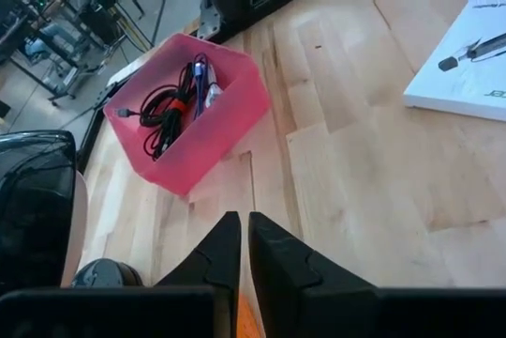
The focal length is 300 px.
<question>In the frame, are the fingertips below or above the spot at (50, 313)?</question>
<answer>Above</answer>
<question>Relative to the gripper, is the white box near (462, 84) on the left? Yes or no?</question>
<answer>No</answer>
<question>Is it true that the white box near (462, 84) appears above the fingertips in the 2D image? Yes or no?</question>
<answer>Yes</answer>
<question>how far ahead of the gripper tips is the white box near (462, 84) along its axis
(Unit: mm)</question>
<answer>159</answer>
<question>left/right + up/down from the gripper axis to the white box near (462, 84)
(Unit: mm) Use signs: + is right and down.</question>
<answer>190, -40</answer>
